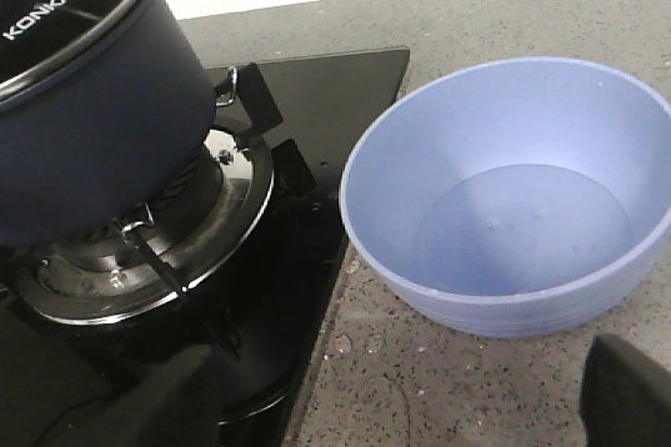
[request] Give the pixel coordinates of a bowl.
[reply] (519, 199)
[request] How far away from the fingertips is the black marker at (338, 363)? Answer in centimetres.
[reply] Not in frame
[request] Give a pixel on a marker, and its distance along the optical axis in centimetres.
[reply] No marker visible
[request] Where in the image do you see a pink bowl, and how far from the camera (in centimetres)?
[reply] No pink bowl in view
